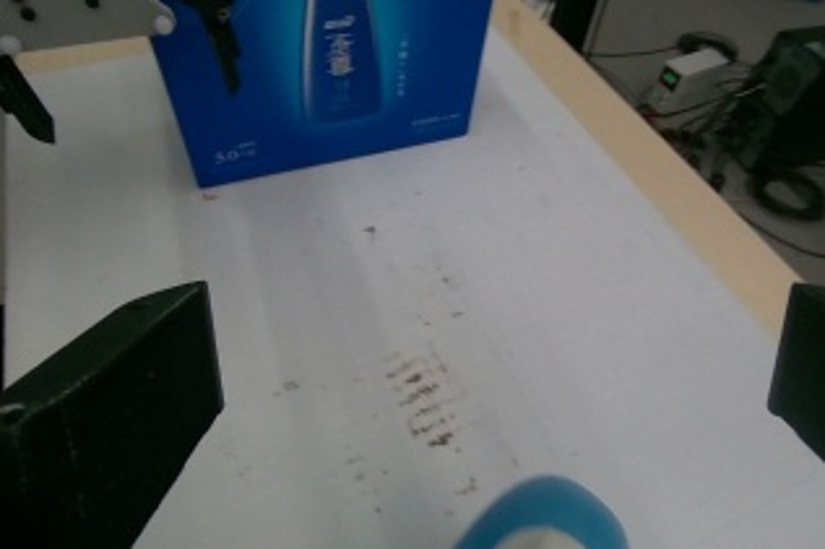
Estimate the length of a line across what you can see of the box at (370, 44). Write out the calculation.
Actual size ≈ 24.5 cm
Endpoints: (167, 85), (488, 21)
Size in the image = √((488 - 167)² + (85 - 21)²) = 327 px
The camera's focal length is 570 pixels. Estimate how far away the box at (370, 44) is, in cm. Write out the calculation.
Distance from the camera = focal length · actual size / size in the image = 570 · 24.5 / 327 = 42.7 cm
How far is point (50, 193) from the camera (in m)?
0.448
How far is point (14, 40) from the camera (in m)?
0.252
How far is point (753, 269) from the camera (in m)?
0.474
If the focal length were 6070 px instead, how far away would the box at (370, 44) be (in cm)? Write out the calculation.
Distance from the camera = focal length · actual size / size in the image = 6070 · 24.5 / 327 = 454.8 cm
